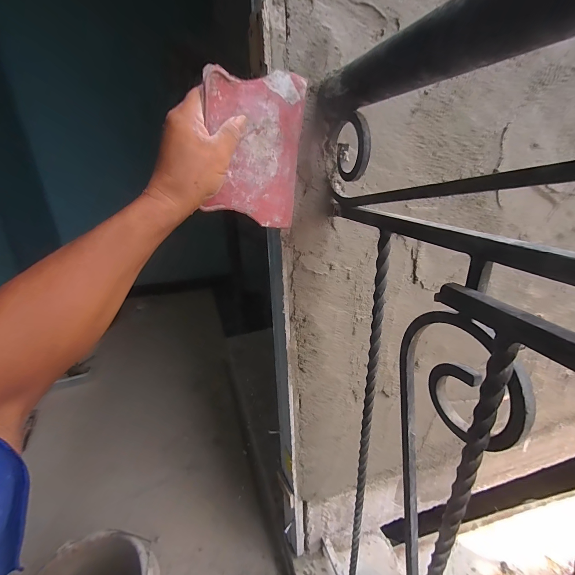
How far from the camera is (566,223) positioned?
1.809 ft

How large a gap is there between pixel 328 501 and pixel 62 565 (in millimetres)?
576

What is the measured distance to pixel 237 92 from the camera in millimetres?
303

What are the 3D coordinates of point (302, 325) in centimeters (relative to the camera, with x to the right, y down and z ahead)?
(2.4, 6.2, 47.0)

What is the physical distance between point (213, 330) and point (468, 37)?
1733mm

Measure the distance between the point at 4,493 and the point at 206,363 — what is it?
4.623 feet

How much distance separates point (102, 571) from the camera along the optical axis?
0.648m

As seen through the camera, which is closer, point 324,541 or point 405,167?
point 405,167

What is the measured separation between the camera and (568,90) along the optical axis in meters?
0.442

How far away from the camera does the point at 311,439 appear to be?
0.569 metres

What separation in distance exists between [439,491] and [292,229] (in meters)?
0.794

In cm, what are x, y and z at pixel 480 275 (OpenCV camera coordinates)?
(14.0, -0.8, 21.1)

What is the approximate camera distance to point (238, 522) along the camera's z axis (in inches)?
33.71

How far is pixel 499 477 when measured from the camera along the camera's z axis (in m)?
0.827

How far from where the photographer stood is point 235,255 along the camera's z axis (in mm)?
1605

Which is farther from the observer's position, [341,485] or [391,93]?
[341,485]

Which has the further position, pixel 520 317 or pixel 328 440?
pixel 328 440

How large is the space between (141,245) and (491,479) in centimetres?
107.9

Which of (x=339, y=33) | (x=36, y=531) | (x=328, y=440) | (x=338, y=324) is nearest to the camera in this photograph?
(x=339, y=33)

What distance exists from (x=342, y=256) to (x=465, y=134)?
251 millimetres

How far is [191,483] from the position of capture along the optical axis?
0.958m

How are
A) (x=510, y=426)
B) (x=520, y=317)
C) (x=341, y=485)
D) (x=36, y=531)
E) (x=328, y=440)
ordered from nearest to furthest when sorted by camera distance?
1. (x=520, y=317)
2. (x=510, y=426)
3. (x=328, y=440)
4. (x=341, y=485)
5. (x=36, y=531)

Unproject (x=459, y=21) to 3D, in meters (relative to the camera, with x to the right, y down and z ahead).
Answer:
(0.106, -0.165, 0.181)
